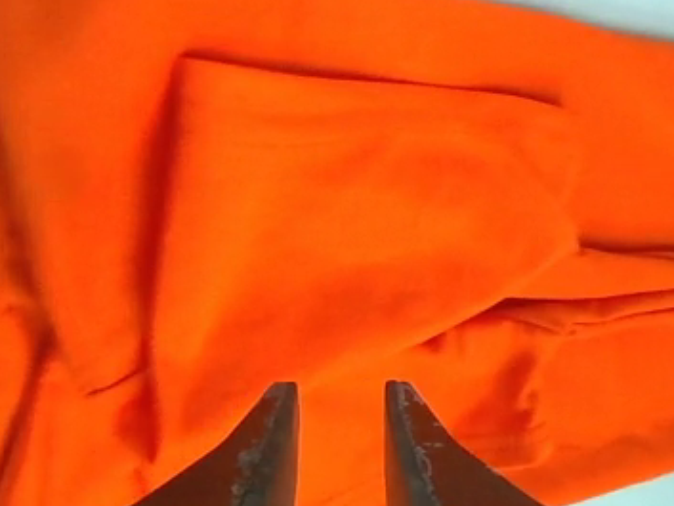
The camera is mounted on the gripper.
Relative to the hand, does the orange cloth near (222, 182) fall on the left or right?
It's left for the orange cloth near (222, 182).

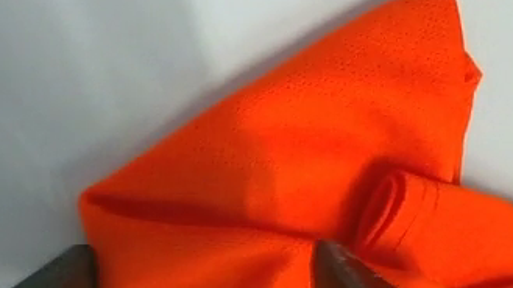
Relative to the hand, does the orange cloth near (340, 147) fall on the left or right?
It's right for the orange cloth near (340, 147).

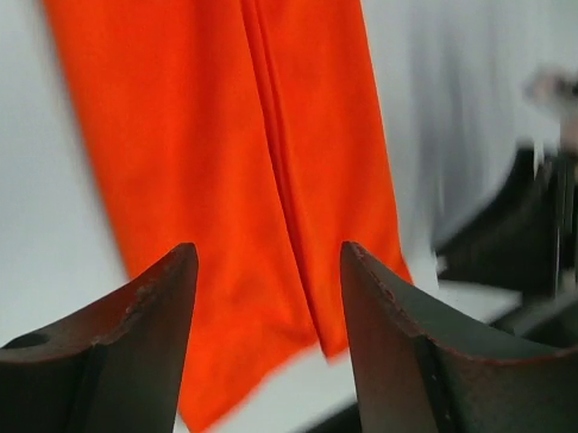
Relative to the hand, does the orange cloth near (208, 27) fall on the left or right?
It's left for the orange cloth near (208, 27).

